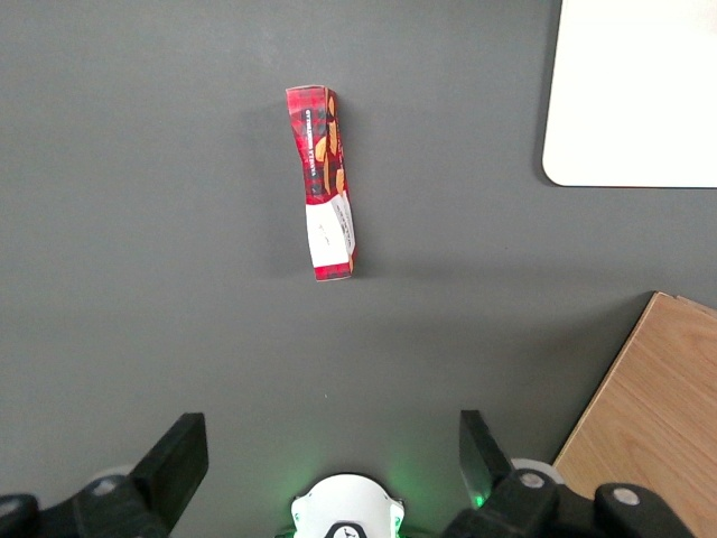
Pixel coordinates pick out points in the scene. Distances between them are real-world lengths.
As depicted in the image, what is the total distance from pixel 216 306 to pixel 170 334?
0.284 feet

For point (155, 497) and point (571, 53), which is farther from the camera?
point (571, 53)

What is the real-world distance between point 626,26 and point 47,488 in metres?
1.092

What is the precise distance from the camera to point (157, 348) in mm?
650

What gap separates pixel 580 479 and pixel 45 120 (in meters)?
0.873

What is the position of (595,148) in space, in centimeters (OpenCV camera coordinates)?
(29.8, -16.1, 55.1)

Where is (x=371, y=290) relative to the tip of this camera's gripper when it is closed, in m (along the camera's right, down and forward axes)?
(0.026, -0.030, 0.453)

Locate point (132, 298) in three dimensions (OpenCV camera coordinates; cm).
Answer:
(-33.2, 3.4, 62.7)

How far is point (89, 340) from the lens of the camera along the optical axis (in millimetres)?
648

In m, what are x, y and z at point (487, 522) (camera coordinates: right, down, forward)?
(0.024, 0.047, 0.082)

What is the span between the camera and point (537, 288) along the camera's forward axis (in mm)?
612

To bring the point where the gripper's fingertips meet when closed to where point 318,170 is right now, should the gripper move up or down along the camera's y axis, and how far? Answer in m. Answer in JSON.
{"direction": "up", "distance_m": 0.164}

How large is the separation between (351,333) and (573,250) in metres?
0.331

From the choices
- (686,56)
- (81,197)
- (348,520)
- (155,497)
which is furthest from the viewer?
(348,520)

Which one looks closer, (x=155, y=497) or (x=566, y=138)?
(x=155, y=497)

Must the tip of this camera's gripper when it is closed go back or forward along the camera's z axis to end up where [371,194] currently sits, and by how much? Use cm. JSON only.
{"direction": "forward", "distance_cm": 41.3}

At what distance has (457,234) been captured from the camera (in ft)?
1.937

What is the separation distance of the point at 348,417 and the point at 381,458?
9.5 cm

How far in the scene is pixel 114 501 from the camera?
0.322 feet

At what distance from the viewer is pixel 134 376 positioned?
2.184 ft

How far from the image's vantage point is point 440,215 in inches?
22.94

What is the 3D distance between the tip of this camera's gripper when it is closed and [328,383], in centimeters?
51.5

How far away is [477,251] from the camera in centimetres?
59.7

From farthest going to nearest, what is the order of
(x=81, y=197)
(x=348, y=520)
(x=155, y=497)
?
1. (x=348, y=520)
2. (x=81, y=197)
3. (x=155, y=497)

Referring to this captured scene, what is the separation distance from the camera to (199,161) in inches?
22.29

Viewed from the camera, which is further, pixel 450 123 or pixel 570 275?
pixel 570 275

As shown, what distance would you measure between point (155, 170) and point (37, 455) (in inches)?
20.83
